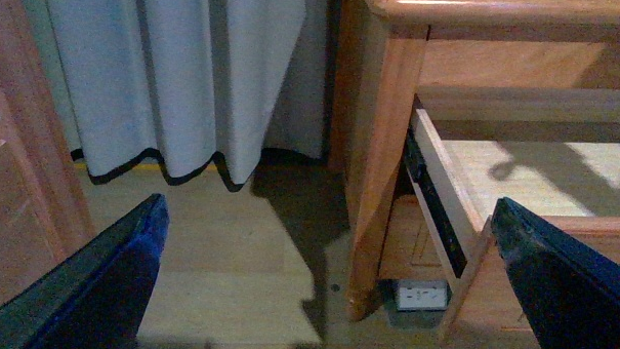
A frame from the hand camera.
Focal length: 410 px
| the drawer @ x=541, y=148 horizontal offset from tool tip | 26.3 centimeters right |
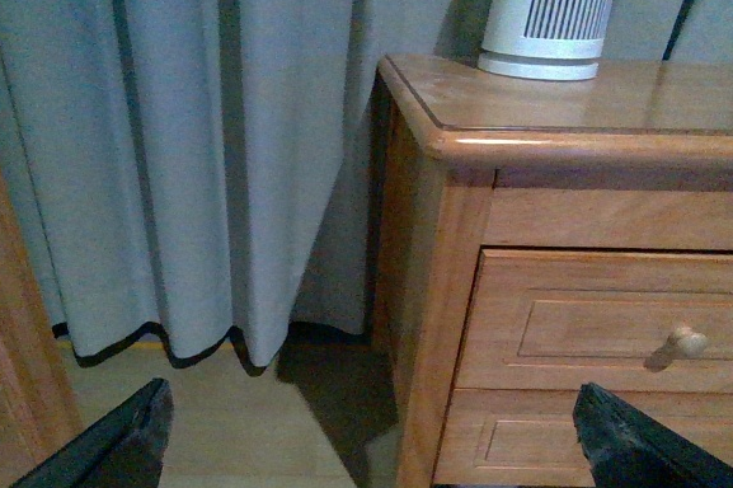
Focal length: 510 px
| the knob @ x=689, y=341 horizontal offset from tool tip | 29.5 centimeters right |
